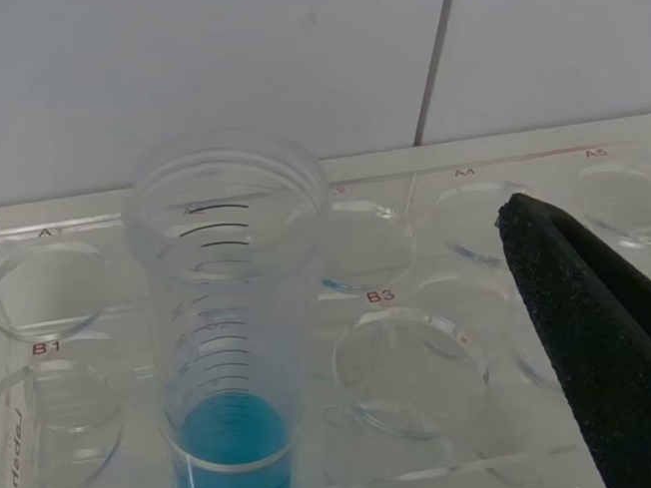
Prompt: Judge whether pixel (97, 437) lies more than 7.1 cm away from the camera.
Response: Yes

Prompt: I'm wondering how far pixel (220, 7) is from pixel (97, 437).
Response: ~15.3 cm

Prompt: If you stretched a string from pixel (466, 344) straight to pixel (375, 0), how long would it be?
Response: ~12.9 cm

Prompt: Distance of pixel (149, 369) relative to pixel (259, 132)?
Response: ~12.5 cm

